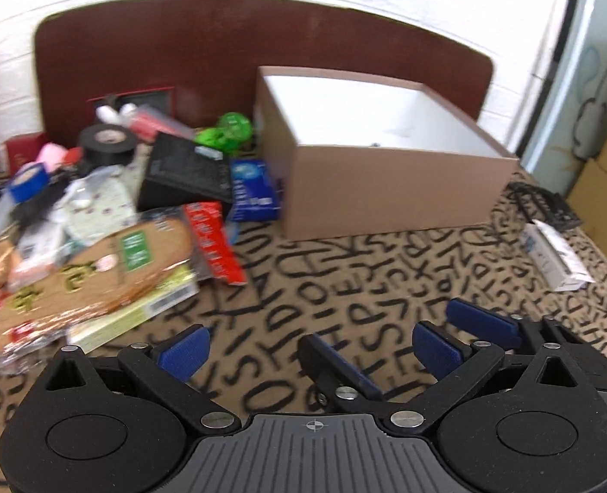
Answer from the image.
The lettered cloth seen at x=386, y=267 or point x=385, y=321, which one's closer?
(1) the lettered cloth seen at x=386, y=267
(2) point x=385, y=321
(2)
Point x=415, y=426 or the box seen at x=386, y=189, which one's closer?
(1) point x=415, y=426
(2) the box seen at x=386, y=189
(1)
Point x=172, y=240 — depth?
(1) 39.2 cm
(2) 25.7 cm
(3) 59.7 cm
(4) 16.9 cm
(2)
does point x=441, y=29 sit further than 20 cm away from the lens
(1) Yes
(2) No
(1)
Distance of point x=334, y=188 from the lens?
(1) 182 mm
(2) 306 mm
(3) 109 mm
(2)
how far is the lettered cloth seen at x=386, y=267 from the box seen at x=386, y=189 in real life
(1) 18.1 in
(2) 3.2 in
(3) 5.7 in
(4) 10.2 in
(2)
